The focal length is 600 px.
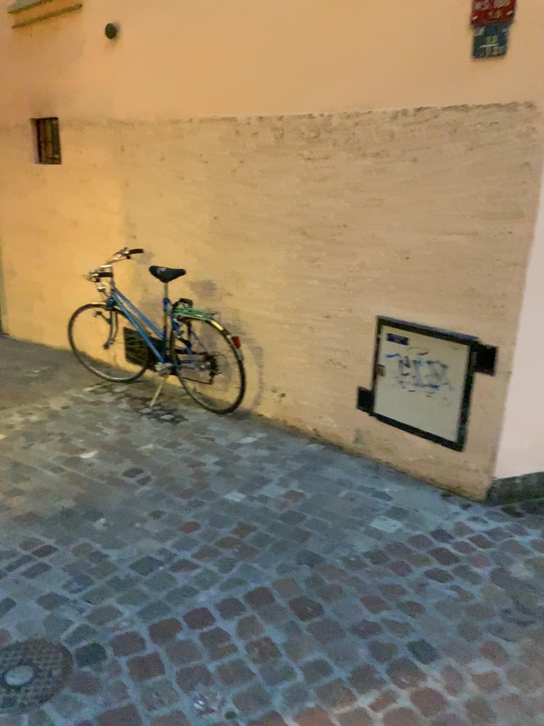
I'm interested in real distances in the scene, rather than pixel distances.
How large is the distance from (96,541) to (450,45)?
2.45m

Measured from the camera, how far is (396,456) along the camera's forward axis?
10.0ft

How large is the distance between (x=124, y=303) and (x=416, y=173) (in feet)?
7.90

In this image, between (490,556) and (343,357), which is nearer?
(490,556)

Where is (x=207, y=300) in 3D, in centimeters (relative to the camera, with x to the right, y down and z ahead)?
(-43, -36, 402)

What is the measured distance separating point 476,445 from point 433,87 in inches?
61.4

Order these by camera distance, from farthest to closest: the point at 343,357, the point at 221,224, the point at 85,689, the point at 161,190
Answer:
the point at 161,190 > the point at 221,224 > the point at 343,357 > the point at 85,689

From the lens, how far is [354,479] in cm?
296

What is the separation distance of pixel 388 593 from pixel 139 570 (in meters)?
0.90

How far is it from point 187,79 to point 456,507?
2.91 meters

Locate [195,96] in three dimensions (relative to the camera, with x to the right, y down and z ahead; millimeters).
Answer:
(-460, -1577, 3691)

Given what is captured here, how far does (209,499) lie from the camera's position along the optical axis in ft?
9.06

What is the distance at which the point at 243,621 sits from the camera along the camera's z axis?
1.95m

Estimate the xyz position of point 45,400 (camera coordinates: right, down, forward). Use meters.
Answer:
(-1.60, 0.32, 4.29)

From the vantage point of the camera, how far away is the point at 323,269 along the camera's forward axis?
3.20 meters

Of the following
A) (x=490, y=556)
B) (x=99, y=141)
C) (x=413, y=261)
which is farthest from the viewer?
(x=99, y=141)

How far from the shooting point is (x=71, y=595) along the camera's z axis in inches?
81.0

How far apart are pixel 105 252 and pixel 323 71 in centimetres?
251

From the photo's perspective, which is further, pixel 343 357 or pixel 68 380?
pixel 68 380

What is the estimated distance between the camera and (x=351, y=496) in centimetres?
279

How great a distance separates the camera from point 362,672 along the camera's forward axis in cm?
176

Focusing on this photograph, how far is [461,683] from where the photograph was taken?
1729 millimetres
